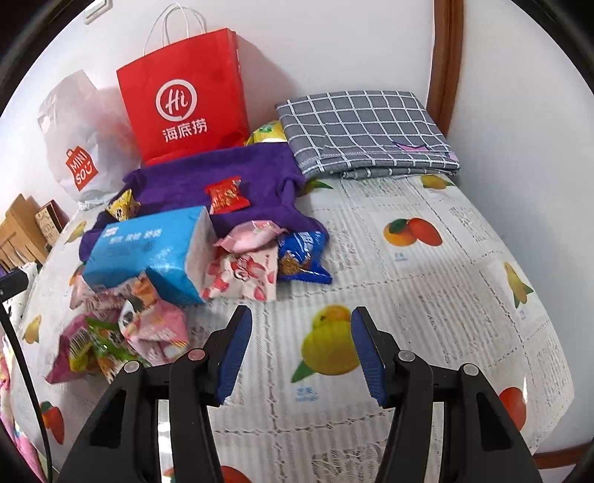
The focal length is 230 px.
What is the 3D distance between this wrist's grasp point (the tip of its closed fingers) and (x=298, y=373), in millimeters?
66

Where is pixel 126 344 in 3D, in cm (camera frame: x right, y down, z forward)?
(-14.6, 7.6, 13.8)

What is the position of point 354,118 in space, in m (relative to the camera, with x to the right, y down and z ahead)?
(0.106, -0.271, 0.396)

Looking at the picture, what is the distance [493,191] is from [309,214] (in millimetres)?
424

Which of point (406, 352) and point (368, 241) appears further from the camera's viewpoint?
point (368, 241)

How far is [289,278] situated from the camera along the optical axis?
221mm

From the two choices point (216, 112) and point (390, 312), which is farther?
point (216, 112)

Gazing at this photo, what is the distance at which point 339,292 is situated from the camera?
21.2 cm

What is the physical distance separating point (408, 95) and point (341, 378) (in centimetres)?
57.7

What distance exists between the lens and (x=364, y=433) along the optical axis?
0.411ft

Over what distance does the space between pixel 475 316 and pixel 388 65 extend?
53.2cm

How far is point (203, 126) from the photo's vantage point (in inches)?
13.64

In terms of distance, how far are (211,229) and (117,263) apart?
0.113 metres

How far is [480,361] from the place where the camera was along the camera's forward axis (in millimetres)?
145

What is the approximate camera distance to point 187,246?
0.184 metres

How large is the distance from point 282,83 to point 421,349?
52.2 cm

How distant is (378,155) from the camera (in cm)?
33.9

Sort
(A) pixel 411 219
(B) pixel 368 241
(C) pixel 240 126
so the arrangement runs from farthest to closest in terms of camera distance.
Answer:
1. (C) pixel 240 126
2. (A) pixel 411 219
3. (B) pixel 368 241

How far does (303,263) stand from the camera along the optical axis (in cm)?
22.0

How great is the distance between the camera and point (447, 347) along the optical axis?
0.162m

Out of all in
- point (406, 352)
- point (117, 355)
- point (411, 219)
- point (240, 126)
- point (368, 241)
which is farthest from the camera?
point (240, 126)

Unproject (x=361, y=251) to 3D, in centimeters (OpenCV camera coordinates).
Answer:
(6.5, -0.2, 24.5)

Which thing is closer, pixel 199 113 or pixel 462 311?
pixel 462 311

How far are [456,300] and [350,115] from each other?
15.32 inches

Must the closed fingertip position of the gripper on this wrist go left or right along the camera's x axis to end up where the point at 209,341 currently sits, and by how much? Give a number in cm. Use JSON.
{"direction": "left", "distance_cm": 3.8}

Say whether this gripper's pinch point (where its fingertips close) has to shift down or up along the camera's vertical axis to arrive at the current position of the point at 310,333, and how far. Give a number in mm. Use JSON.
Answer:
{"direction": "down", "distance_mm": 32}

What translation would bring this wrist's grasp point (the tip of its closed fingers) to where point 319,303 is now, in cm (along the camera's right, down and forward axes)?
(1.5, 1.0, 7.7)
